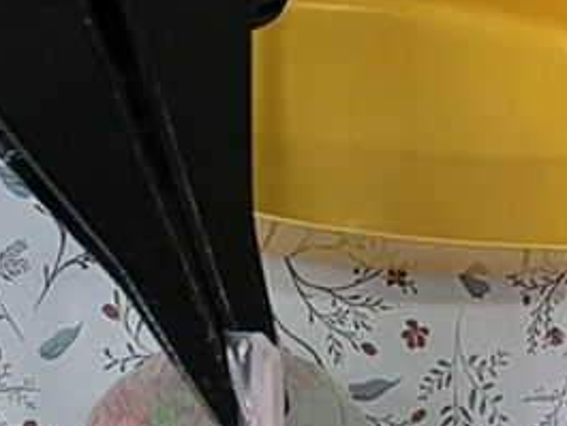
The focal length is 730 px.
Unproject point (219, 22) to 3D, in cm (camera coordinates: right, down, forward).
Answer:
(-0.9, -2.6, 9.7)

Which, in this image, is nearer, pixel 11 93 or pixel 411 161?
pixel 11 93

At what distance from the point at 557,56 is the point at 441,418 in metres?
0.263

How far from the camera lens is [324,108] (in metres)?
0.449

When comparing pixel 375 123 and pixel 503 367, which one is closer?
pixel 503 367

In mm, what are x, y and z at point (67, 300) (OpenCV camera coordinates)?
(-121, 51, 397)

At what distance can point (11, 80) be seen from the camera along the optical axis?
0.288 ft

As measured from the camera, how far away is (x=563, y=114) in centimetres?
47.4

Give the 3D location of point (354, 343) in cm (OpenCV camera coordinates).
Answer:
(4.0, 7.5, 41.5)

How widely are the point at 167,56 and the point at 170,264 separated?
28mm

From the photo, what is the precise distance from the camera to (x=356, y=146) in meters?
0.445

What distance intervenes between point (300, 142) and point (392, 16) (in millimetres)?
114

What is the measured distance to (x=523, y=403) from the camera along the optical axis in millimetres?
418

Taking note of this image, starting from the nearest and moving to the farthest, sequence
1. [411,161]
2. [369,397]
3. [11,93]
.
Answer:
[11,93] < [369,397] < [411,161]

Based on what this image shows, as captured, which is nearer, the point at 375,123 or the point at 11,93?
the point at 11,93

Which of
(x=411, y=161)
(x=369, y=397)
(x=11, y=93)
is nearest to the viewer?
(x=11, y=93)

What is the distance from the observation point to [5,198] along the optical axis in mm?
407

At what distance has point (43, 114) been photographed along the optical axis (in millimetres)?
90

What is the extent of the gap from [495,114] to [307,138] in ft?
0.425

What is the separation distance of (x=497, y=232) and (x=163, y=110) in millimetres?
377

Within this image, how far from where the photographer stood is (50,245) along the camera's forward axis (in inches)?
15.91

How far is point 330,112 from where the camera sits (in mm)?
448

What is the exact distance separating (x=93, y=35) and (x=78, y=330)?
32.9 cm
